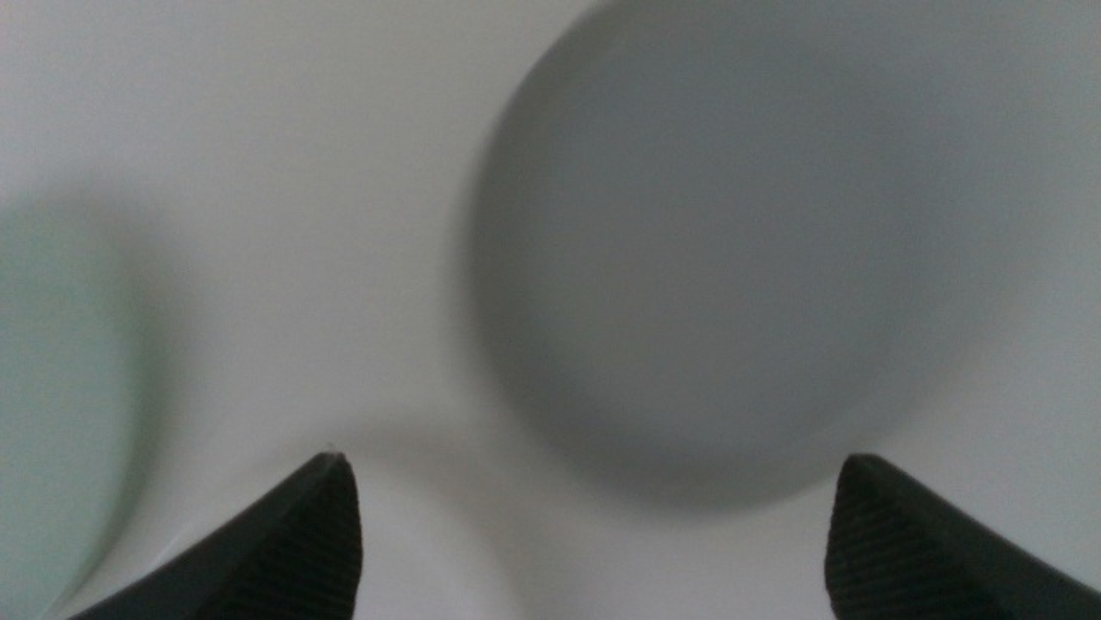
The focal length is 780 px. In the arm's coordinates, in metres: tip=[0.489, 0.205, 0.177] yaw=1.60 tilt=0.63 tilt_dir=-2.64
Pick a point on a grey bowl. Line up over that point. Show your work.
Grey bowl: pixel (740, 259)
Going straight down, the gripper lands at: (713, 490)
Error right in the image ≈ 0.012 m
Error up in the image ≈ 0.078 m
Image right, in the arm's axes = (cos(yaw), sin(yaw)) = (cos(1.60), sin(1.60)) = (-0.029, 1.000)
Image up, in the arm's axes = (-sin(yaw), cos(yaw)) = (-1.000, -0.029)
Move = error right · image right + error up · image up = 0.012 · (-0.029, 1.000) + 0.078 · (-1.000, -0.029) = (-0.078, 0.010) m
Target = tip + move = (0.489, 0.205) + (-0.078, 0.010) = (0.411, 0.215) m
Distance to move = √((-0.078)² + 0.010²) = 0.079 m
Lined up to begin with (within 0.02 m)? 0.079 ≥ 0.02, so no
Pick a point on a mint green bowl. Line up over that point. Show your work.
Mint green bowl: pixel (50, 379)
Going straight down, the gripper lands at: (713, 490)
Error right in the image ≈ -0.290 m
Error up in the image ≈ 0.043 m
Image right, in the arm's axes = (cos(yaw), sin(yaw)) = (cos(1.60), sin(1.60)) = (-0.029, 1.000)
Image up, in the arm's axes = (-sin(yaw), cos(yaw)) = (-1.000, -0.029)
Move = error right · image right + error up · image up = -0.290 · (-0.029, 1.000) + 0.043 · (-1.000, -0.029) = (-0.035, -0.291) m
Target = tip + move = (0.489, 0.205) + (-0.035, -0.291) = (0.454, -0.086) m
Distance to move = √((-0.035)² + (-0.291)²) = 0.293 m
Lined up to begin with (within 0.02 m)? 0.293 ≥ 0.02, so no
